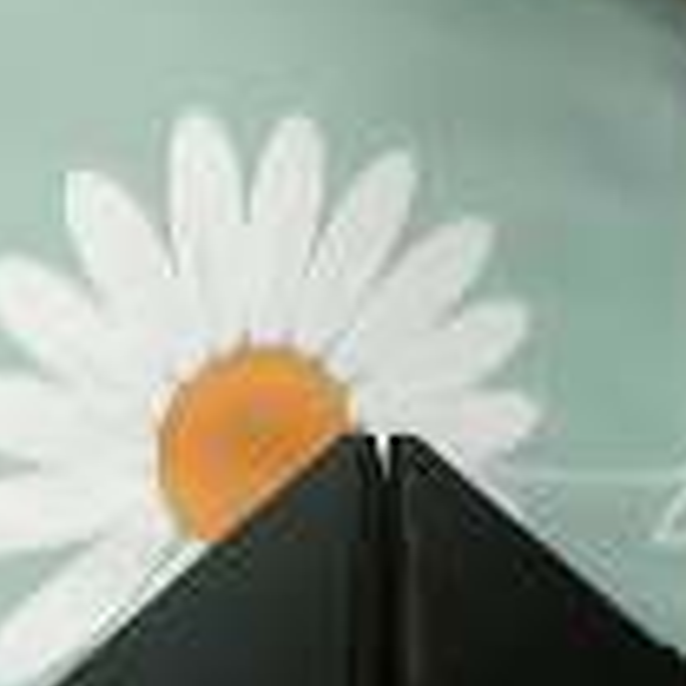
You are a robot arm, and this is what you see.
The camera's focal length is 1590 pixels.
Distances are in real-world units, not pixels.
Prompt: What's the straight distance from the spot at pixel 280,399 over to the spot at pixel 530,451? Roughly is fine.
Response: ~0.06 m

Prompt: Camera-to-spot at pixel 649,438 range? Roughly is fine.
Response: Roughly 0.33 m from the viewpoint.

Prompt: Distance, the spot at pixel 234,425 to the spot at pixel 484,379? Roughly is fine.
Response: Roughly 0.05 m in a straight line.

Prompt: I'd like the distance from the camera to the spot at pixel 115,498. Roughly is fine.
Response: Depth: 0.28 m.

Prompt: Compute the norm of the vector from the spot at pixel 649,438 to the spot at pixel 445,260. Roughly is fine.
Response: Close to 0.06 m.

